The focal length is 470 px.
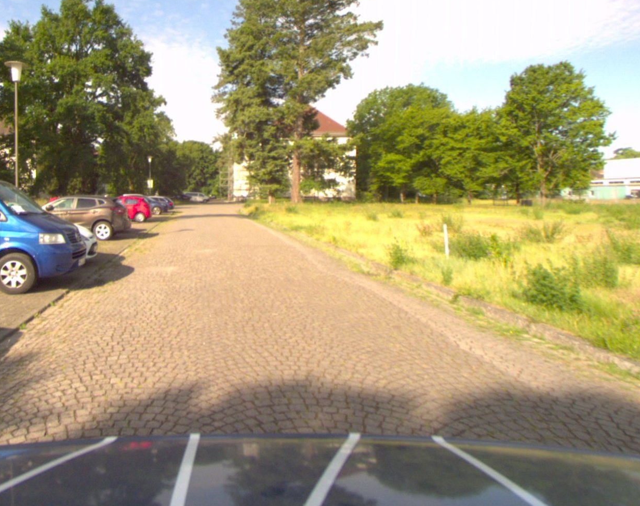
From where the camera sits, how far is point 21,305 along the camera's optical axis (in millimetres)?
6699

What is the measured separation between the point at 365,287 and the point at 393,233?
1070 cm

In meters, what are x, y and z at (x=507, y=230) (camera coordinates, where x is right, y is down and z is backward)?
(7.47, -1.09, -22.71)

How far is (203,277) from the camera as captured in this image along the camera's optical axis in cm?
930

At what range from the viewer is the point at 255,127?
45.5 meters

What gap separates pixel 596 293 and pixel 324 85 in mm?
37528

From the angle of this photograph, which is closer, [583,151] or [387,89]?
[583,151]

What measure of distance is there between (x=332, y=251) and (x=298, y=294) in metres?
6.38

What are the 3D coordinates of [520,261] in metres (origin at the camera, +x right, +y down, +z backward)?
(3.56, 0.10, -10.28)

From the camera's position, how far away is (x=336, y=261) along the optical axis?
12.8 meters

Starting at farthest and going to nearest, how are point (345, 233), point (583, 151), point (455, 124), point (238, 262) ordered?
point (455, 124)
point (583, 151)
point (345, 233)
point (238, 262)

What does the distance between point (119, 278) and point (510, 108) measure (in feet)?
125

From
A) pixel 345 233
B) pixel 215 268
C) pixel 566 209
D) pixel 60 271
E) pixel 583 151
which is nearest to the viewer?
pixel 60 271

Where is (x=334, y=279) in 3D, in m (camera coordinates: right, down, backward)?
(0.18, 0.51, -9.99)

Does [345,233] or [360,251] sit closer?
[360,251]

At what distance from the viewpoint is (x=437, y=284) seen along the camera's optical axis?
29.5ft

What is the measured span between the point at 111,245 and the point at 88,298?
800 centimetres

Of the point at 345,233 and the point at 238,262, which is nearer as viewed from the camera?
the point at 238,262

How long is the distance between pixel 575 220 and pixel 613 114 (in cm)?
1701

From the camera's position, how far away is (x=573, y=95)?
129 feet

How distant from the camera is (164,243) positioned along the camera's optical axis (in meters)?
15.5

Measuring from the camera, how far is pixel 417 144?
6065 cm

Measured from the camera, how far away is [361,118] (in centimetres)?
7243
